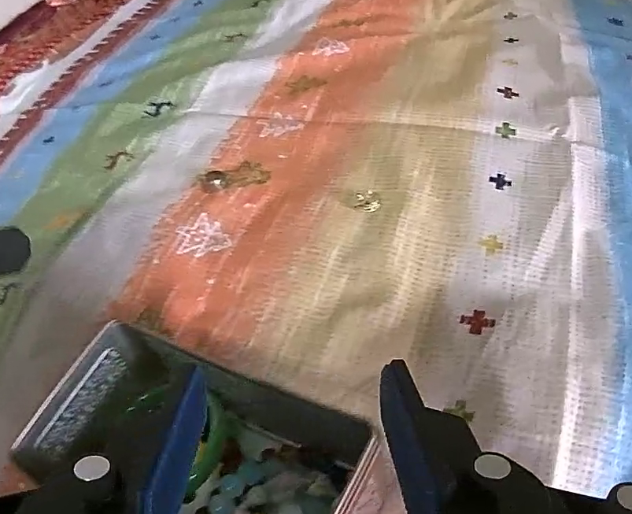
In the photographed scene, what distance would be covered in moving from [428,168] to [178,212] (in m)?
0.190

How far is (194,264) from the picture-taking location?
32.2 cm

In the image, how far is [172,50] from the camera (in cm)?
56.0

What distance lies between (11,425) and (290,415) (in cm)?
19.7

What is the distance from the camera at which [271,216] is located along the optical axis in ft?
1.125

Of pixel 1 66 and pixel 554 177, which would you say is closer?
pixel 554 177

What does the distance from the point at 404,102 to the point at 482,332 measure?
0.748 feet

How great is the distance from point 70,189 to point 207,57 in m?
0.233

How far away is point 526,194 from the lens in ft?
1.030

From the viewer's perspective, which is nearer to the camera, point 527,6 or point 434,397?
point 434,397

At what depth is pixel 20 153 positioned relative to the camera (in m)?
0.480

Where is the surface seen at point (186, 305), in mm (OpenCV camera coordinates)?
(-83, 31, 302)

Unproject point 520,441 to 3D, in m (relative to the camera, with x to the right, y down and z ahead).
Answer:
(0.099, 0.088, 0.207)

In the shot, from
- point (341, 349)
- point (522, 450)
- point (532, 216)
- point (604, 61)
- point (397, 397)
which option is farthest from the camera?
point (604, 61)

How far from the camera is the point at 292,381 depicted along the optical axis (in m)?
0.256

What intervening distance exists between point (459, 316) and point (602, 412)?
0.099 meters

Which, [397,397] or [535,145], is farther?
[535,145]

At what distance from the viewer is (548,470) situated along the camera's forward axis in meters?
0.193

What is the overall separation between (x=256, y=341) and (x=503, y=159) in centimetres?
22.0

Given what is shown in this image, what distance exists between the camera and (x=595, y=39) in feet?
1.427

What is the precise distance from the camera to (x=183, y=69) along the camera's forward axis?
51.5 cm

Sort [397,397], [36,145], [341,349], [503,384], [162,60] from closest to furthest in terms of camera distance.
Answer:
[397,397] → [503,384] → [341,349] → [36,145] → [162,60]

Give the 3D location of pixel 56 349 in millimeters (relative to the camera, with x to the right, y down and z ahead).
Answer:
(-173, 62, 287)
